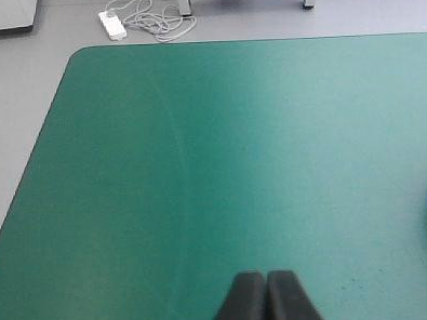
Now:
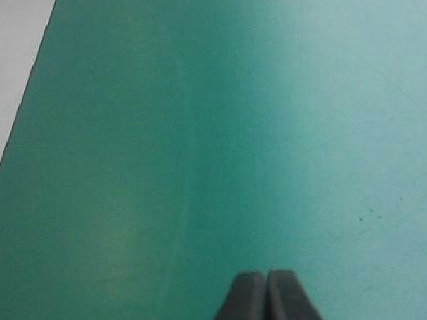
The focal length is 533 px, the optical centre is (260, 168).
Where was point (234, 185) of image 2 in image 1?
[225, 251]
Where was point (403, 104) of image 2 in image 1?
[383, 182]
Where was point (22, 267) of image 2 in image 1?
out of view
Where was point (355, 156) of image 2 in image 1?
[338, 228]
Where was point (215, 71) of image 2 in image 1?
[211, 143]
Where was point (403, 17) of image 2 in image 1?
[383, 103]
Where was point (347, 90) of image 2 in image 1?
[332, 166]
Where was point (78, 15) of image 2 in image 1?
[84, 85]
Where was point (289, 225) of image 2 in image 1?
hidden
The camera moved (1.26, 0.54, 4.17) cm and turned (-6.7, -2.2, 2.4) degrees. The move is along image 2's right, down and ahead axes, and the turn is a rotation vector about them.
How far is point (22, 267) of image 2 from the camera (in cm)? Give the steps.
In image 1: out of view, so can't triangulate
Depth by eye ≈ 46.6 cm
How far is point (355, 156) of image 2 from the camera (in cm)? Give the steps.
In image 1: (338, 228)
Lens distortion: small
With the camera's turn undone = (338, 228) rotated by (6.7, 2.2, -2.4) degrees = (360, 162)
Disparity in y = 162 - 156 = 6 px, too small to triangulate
Depth by eye ≈ 50.5 cm
